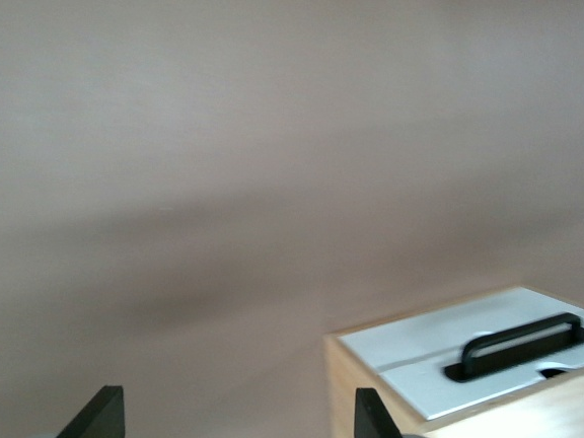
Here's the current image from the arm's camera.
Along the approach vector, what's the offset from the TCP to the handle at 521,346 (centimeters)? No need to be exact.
26 cm more.

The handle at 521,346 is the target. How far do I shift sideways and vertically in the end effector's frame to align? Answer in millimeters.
Move the gripper 293 mm right and 70 mm down.

